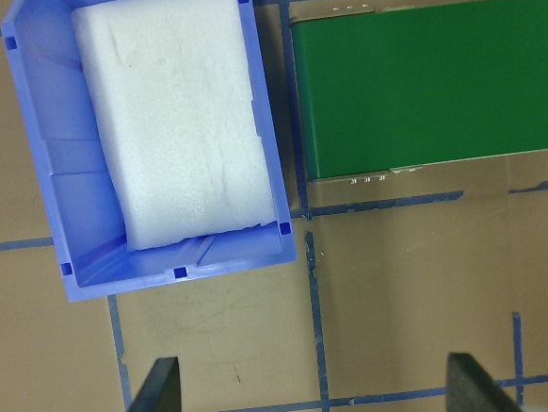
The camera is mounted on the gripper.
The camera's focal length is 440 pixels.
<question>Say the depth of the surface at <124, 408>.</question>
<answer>The range from the camera to the surface at <124, 408> is 535mm.</answer>
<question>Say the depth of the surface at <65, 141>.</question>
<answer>The range from the camera to the surface at <65, 141> is 398mm.</answer>
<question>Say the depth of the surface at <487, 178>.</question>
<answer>The range from the camera to the surface at <487, 178> is 503mm.</answer>
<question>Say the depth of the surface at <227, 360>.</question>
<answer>The range from the camera to the surface at <227, 360> is 528mm.</answer>
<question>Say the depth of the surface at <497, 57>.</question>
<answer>The range from the camera to the surface at <497, 57> is 418mm.</answer>
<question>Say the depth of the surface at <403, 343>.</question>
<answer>The range from the camera to the surface at <403, 343> is 526mm.</answer>
